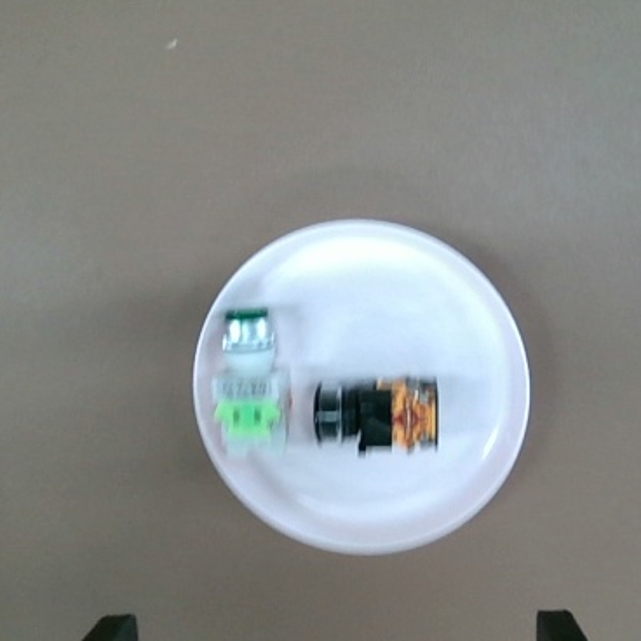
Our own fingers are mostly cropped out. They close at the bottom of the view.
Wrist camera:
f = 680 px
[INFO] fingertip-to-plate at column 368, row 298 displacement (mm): right 5, up 79, forward 219
